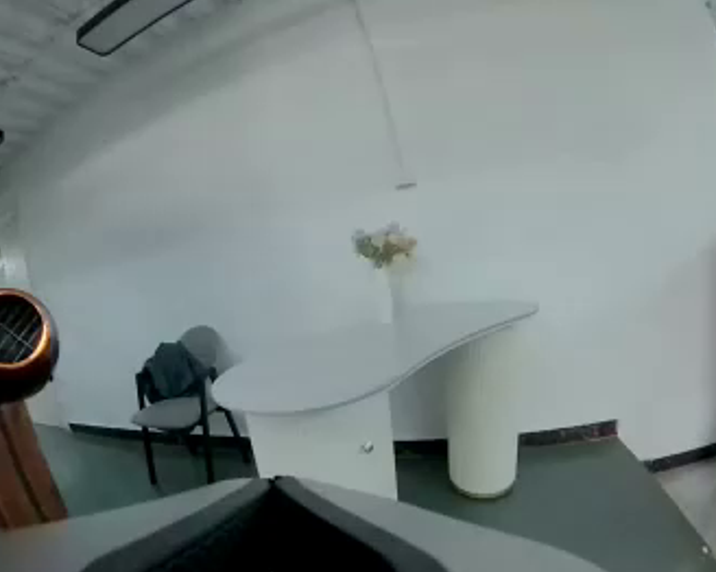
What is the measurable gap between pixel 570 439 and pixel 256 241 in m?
1.83

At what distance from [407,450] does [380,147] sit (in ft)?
4.72

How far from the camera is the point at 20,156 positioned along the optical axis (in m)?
1.84

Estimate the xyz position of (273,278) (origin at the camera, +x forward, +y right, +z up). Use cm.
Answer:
(159.1, -40.9, 4.2)

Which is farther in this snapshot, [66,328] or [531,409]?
[66,328]

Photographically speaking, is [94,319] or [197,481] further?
[94,319]

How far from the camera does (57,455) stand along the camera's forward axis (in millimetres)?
1574

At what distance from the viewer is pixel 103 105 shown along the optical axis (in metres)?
1.67

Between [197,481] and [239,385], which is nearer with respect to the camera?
[239,385]

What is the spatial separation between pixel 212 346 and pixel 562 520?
1.76 metres

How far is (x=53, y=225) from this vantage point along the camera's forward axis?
5.965 feet

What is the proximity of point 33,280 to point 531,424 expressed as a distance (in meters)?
3.59

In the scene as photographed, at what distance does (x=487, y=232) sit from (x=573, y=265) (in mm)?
402

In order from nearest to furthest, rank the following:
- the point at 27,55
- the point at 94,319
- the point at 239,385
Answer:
the point at 239,385
the point at 27,55
the point at 94,319

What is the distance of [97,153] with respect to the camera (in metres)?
1.70

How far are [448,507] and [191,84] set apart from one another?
2.41 m

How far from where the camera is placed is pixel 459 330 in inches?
38.88

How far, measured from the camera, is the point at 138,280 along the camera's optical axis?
172.2cm

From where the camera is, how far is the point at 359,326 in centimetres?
130.1

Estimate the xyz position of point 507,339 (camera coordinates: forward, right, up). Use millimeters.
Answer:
(1132, 522, -175)

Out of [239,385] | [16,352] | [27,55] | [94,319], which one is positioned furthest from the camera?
[94,319]

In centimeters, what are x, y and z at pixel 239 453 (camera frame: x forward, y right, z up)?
(158.8, -62.8, -92.4)

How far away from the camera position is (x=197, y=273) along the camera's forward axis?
1.65 meters
